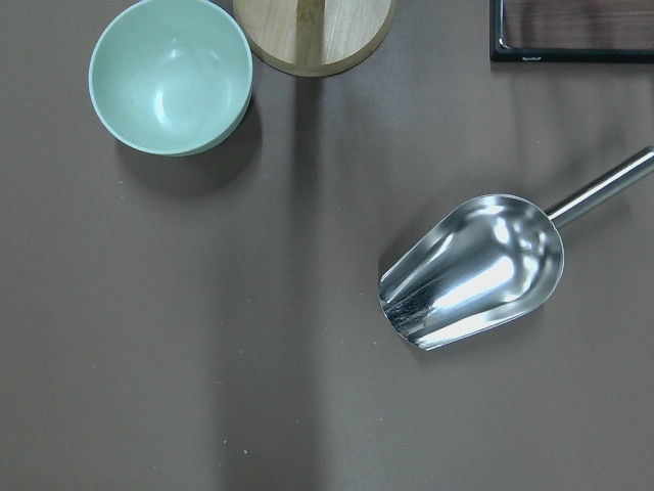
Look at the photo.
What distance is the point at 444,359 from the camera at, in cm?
40.1 centimeters

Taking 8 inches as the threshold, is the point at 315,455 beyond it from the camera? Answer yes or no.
Yes

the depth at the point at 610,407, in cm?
39.0 centimeters

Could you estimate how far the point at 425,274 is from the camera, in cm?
38.8 centimeters

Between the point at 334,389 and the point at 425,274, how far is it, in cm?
12.5 centimeters

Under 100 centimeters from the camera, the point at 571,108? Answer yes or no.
Yes

